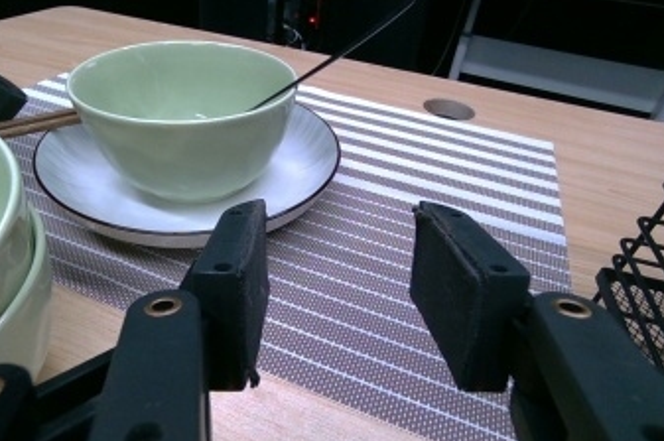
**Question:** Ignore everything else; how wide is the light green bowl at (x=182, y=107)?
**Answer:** 97 mm

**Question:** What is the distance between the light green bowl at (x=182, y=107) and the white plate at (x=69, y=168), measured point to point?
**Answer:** 81 mm

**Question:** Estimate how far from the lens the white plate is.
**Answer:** 254 mm

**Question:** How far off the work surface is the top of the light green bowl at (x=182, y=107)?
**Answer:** 75 mm

